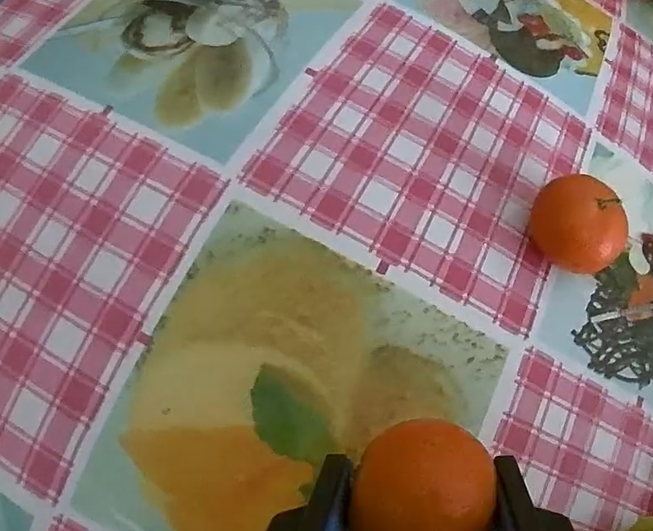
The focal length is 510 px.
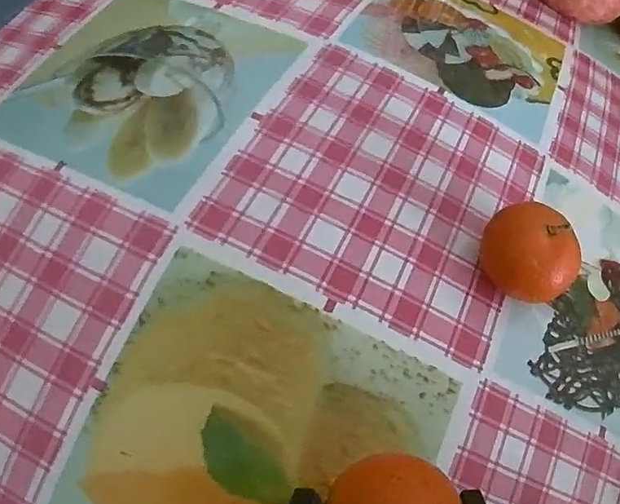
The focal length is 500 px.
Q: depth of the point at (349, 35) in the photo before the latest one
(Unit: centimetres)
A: The camera is 21.0 centimeters from the point at (349, 35) in the photo before the latest one.
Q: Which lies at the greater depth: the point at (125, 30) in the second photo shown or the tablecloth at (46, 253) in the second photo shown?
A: The point at (125, 30) in the second photo shown, it's more distant.
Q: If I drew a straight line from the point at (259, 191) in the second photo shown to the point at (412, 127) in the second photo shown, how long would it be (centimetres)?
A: 7.7 centimeters
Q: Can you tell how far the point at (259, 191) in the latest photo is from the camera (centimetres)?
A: About 19.0 centimeters from the camera.
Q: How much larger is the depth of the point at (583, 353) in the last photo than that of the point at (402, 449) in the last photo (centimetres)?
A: That's about 2.9 centimeters.
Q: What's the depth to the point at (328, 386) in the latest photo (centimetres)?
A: Maybe 16.0 centimeters.
